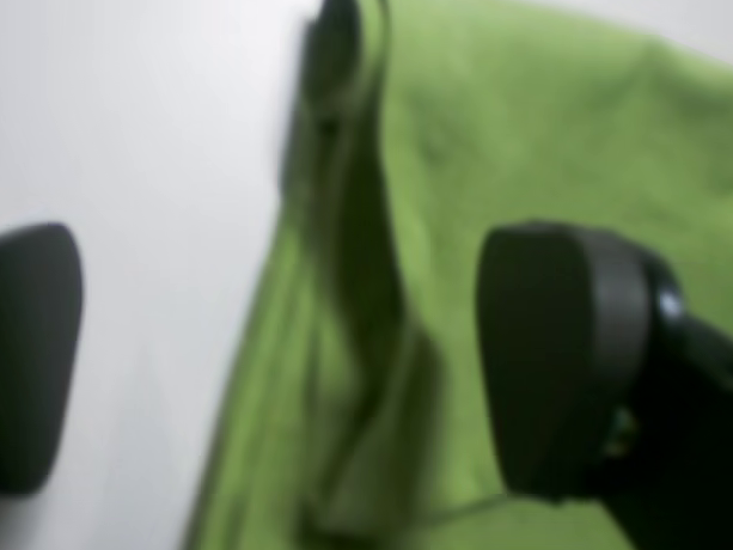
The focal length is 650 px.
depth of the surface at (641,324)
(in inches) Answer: 2.8in
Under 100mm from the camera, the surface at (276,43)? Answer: No
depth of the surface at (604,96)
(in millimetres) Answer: 166mm
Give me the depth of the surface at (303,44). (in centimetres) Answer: 15.4cm
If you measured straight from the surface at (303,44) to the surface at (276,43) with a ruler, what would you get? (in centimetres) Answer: 0.6cm
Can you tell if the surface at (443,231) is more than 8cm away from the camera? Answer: Yes
